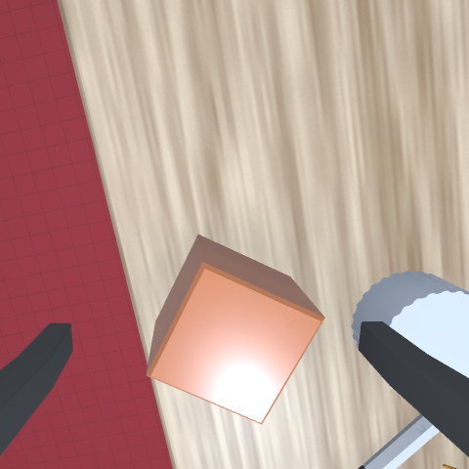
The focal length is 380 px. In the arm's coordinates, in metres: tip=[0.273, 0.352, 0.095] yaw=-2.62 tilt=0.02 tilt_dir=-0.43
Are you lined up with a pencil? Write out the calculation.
Pencil: pixel (405, 443)
Where the gripper would land: (209, 302)
Error right in the picture ≈ 0.075 m
Error up in the picture ≈ -0.056 m
Picture right, in the arm's axes = (cos(yaw), sin(yaw)) = (cos(-2.62), sin(-2.62)) = (-0.867, -0.498)
Picture up, in the arm's axes = (-sin(yaw), cos(yaw)) = (0.498, -0.867)
Move = error right × picture right + error up × picture up = 0.075 × (-0.867, -0.498) + (-0.056) × (0.498, -0.867) = (-0.093, 0.011) m
Goal = tip + move = (0.273, 0.352) + (-0.093, 0.011) = (0.180, 0.363) m
Distance to move = √((-0.093)² + 0.011²) = 0.094 m
Lined up (within 0.02 m)? 0.094 ≥ 0.02, so no
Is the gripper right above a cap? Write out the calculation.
Cap: pixel (433, 319)
Where the gripper would land: (209, 302)
Error right in the picture ≈ 0.069 m
Error up in the picture ≈ 0.002 m
Picture right, in the arm's axes = (cos(yaw), sin(yaw)) = (cos(-2.62), sin(-2.62)) = (-0.867, -0.498)
Picture up, in the arm's axes = (-sin(yaw), cos(yaw)) = (0.498, -0.867)
Move = error right × picture right + error up × picture up = 0.069 × (-0.867, -0.498) + 0.002 × (0.498, -0.867) = (-0.059, -0.036) m
Goal = tip + move = (0.273, 0.352) + (-0.059, -0.036) = (0.214, 0.316) m
Distance to move = √((-0.059)² + (-0.036)²) = 0.069 m
Lined up (within 0.02 m)? 0.069 ≥ 0.02, so no
